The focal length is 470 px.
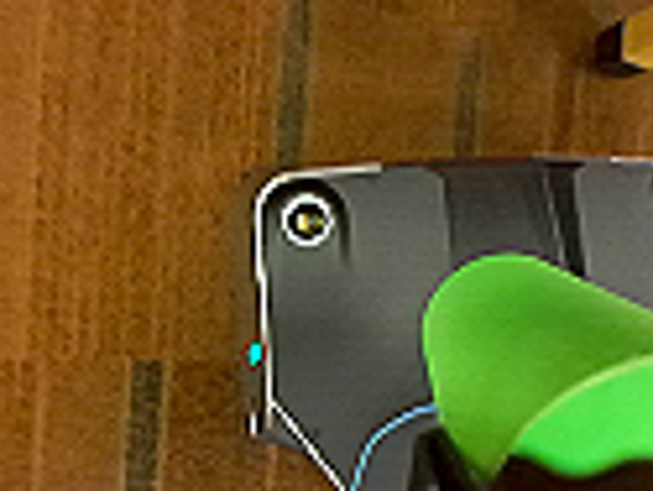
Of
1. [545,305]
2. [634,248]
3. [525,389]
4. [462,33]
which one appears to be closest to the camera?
[525,389]

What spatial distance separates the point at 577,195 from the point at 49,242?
2.461 ft

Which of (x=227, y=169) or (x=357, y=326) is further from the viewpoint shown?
(x=227, y=169)

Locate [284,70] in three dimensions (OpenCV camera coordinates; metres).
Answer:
(-0.067, -0.289, 0.789)

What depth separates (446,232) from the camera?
1.830ft

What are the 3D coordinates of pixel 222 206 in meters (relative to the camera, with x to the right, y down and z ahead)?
(-0.166, -0.063, 0.779)

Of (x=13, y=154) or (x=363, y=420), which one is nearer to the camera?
(x=363, y=420)

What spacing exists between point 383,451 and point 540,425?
456mm

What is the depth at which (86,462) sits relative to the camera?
0.761 m

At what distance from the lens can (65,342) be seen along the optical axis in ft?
2.448

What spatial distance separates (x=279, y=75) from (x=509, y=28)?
45.4 cm

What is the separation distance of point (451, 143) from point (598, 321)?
0.786 metres

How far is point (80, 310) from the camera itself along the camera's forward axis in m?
0.748

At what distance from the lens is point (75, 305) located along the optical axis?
0.746m

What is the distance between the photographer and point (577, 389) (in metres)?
0.104

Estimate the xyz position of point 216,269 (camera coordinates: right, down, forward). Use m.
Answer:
(-0.175, 0.038, 0.781)

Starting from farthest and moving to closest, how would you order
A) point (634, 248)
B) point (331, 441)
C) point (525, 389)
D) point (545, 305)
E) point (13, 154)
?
point (13, 154), point (634, 248), point (331, 441), point (545, 305), point (525, 389)

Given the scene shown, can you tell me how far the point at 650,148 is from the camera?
970 millimetres

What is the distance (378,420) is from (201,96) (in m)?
0.552

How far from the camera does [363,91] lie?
82.0 centimetres

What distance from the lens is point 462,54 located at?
85.8 cm

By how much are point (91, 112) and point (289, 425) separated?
548mm

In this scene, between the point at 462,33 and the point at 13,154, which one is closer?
the point at 13,154
